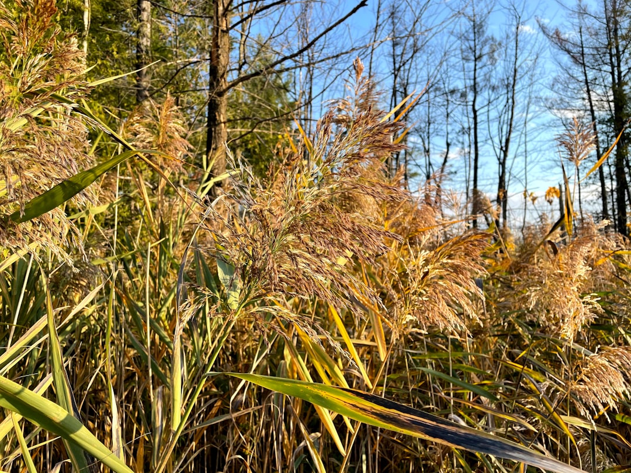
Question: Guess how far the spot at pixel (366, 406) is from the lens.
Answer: 65.7 cm

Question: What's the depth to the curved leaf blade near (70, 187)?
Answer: 69.8 cm

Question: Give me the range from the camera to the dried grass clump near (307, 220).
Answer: 75.5 cm

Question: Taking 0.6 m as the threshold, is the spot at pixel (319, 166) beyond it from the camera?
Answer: Yes

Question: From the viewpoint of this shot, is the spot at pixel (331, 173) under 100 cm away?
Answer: Yes

